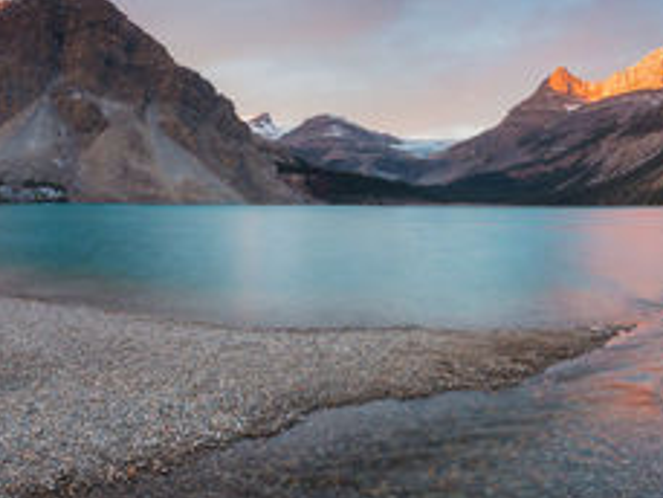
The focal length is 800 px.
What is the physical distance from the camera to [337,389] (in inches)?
775

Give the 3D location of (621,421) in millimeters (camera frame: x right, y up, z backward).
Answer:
(6132, -3650, -17455)

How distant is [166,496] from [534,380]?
462 inches

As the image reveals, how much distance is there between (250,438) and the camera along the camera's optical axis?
15.9 m

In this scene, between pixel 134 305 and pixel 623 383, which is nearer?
pixel 623 383

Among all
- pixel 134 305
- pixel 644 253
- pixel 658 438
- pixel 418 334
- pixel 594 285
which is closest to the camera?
pixel 658 438

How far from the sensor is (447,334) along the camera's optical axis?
28.0 meters

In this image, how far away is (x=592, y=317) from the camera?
3335 cm

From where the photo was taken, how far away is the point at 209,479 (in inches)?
537

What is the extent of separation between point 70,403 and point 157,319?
13153 millimetres

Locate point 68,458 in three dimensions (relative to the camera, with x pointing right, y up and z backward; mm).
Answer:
(-4618, -3652, -14016)

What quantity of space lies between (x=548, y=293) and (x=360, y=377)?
78.5ft

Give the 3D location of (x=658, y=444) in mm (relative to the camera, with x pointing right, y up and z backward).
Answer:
(6236, -3726, -15748)

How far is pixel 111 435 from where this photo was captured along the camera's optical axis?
15.3 m

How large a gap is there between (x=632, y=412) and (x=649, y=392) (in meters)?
2.29

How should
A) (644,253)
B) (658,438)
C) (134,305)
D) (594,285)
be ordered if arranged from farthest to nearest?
(644,253) > (594,285) > (134,305) > (658,438)

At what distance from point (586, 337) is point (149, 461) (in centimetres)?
1812

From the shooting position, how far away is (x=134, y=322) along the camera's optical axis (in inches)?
1139

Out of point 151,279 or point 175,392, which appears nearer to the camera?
point 175,392

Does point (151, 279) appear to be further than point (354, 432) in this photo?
Yes

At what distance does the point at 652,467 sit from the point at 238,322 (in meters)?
19.1

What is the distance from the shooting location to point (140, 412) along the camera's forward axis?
55.4ft

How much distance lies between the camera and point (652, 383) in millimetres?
21114
